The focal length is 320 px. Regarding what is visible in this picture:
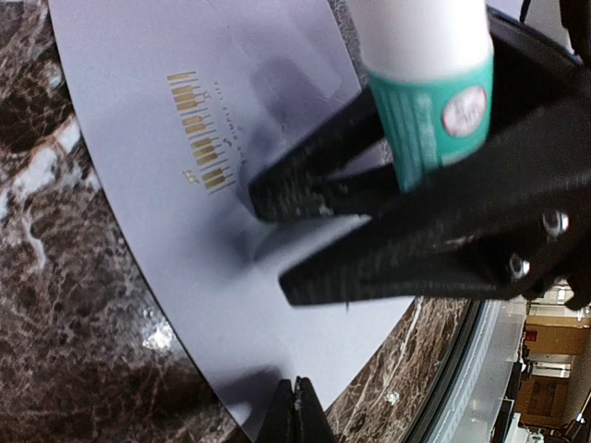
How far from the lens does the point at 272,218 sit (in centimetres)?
9.1

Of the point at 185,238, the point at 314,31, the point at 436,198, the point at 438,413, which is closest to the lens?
the point at 436,198

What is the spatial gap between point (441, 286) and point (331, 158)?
0.045 m

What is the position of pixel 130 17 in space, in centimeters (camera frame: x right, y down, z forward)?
(-4.1, -5.4, 6.4)

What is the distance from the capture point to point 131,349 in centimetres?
6.5

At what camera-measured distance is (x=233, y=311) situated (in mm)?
85

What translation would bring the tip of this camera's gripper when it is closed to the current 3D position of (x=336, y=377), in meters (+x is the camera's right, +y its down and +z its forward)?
(0.017, 0.008, 0.022)

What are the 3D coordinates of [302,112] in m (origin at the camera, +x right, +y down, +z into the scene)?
(0.005, -0.038, 0.106)

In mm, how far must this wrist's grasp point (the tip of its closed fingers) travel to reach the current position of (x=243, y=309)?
33

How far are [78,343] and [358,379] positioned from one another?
11.2cm

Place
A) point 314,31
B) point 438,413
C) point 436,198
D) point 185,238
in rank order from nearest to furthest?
1. point 436,198
2. point 185,238
3. point 314,31
4. point 438,413

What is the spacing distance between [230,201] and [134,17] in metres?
0.058

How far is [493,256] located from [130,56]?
4.35 inches

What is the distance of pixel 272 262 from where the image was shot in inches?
3.74

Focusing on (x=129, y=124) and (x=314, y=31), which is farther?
(x=314, y=31)

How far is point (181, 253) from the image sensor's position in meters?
0.075

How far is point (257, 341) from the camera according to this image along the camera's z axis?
0.090m

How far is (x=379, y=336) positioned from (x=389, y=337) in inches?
0.42

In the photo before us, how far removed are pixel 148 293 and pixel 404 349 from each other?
0.139m

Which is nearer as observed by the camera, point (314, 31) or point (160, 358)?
point (160, 358)

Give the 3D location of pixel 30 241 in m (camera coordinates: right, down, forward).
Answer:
(-0.053, 0.004, 0.051)

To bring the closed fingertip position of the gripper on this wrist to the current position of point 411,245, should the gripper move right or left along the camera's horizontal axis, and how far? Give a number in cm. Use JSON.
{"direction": "right", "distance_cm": 2.1}

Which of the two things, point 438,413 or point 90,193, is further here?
point 438,413

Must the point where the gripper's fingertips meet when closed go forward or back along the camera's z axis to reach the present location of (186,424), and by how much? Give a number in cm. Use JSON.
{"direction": "back", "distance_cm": 2.1}

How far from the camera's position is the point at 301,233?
0.104 metres

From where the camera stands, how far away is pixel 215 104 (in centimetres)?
8.2

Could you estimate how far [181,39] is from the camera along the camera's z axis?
0.245ft
